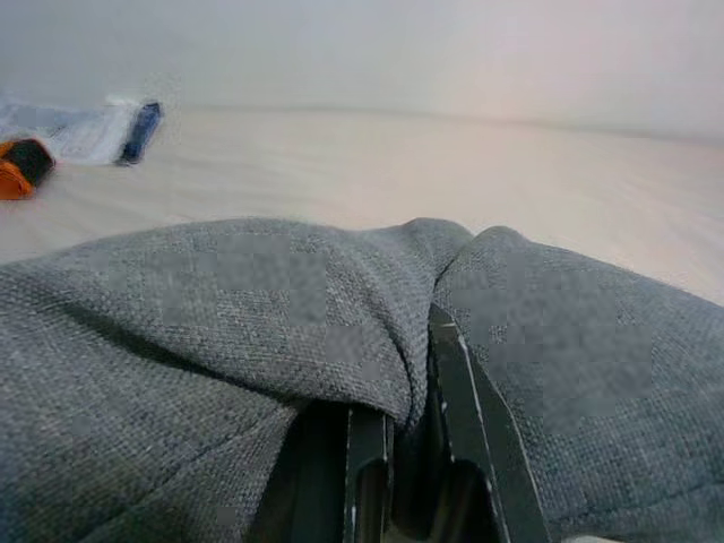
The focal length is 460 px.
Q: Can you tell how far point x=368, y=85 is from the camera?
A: 88.3 cm
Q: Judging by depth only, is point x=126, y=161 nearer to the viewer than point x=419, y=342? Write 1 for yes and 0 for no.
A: 0
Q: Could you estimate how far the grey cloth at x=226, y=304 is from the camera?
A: 7.2 cm
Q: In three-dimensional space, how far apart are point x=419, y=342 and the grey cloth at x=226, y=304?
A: 3.2 cm
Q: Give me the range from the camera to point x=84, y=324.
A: 7.0 cm
